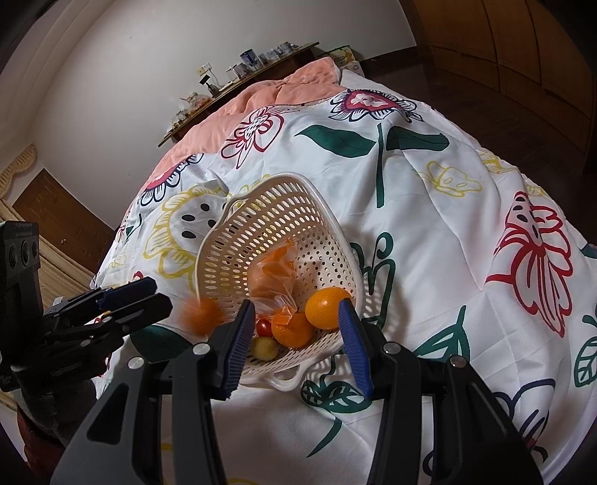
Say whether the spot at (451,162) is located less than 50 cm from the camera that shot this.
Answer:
yes
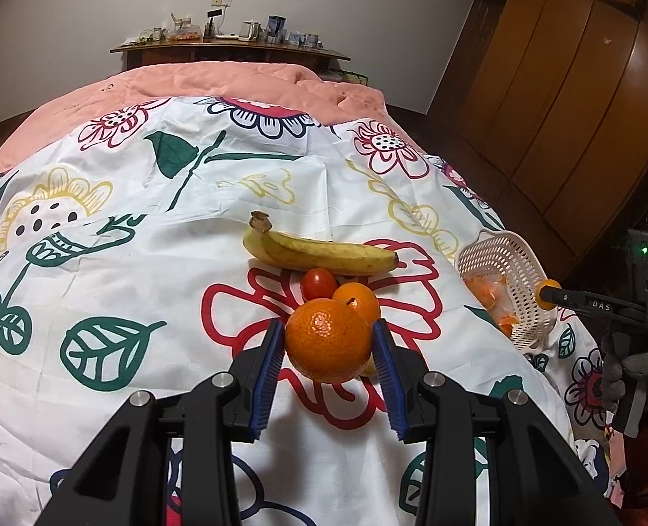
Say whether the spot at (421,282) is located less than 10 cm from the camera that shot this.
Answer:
no
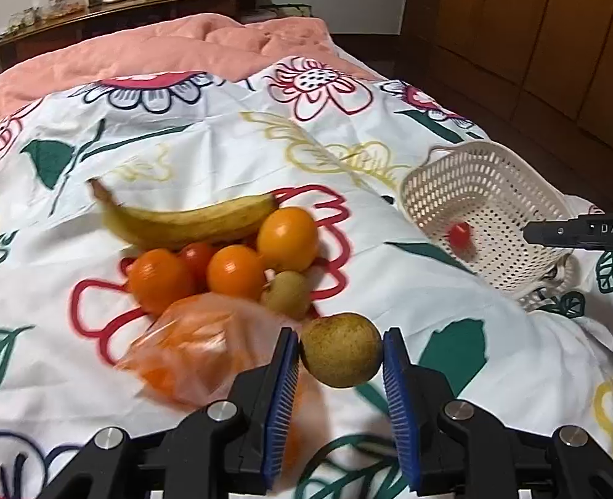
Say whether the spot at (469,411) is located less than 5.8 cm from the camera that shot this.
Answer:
no
